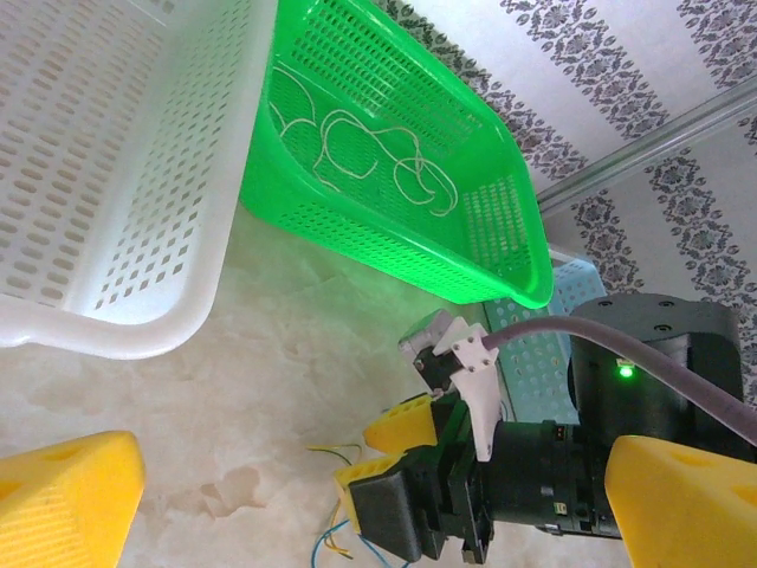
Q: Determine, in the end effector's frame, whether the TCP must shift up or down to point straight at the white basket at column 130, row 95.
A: up
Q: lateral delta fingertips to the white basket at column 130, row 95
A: left 18 cm
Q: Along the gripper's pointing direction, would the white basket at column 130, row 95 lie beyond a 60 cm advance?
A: nope
